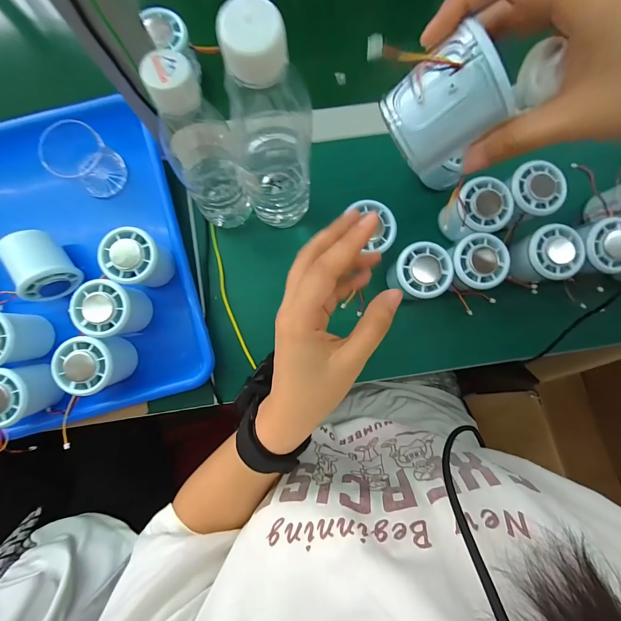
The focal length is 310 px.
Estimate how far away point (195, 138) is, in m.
0.26
